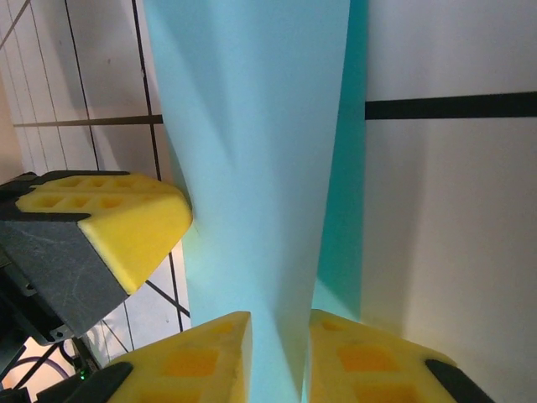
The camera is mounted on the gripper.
the paper @ column 252, row 126 relative to gripper (cm) = left: 0.7; up: 4.9; forward: 3.1
